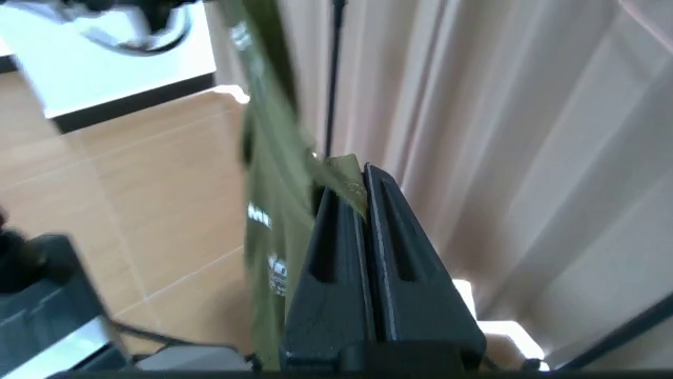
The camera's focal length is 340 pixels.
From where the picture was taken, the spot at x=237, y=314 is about 42.1 inches away.
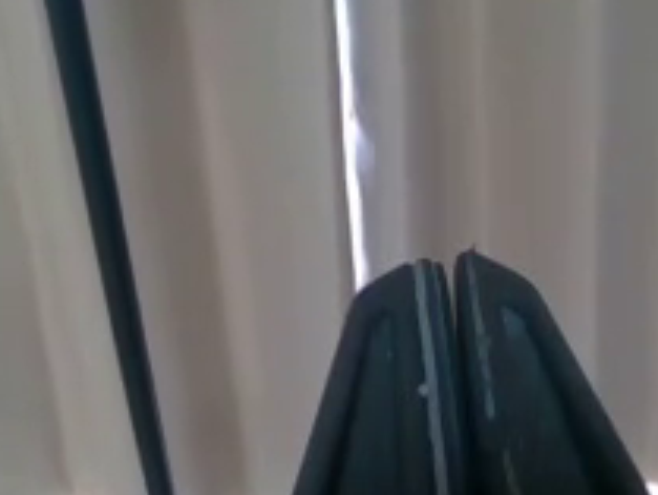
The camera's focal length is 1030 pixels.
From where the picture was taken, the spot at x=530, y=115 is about 34.5 inches away.
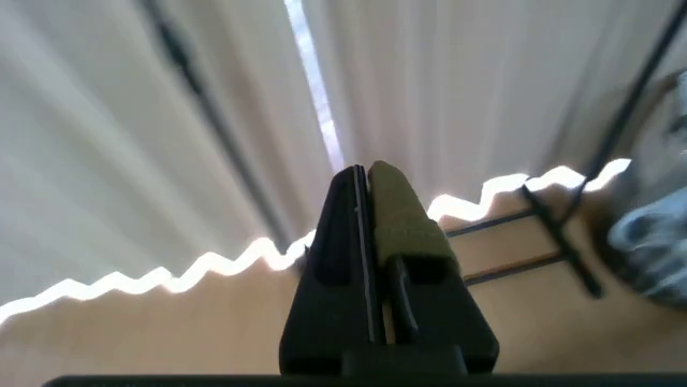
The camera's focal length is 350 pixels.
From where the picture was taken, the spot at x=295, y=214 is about 43.0 inches away.
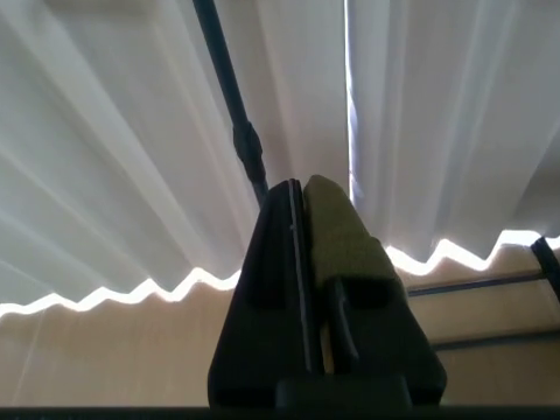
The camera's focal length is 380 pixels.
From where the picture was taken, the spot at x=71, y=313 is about 55.3 inches away.
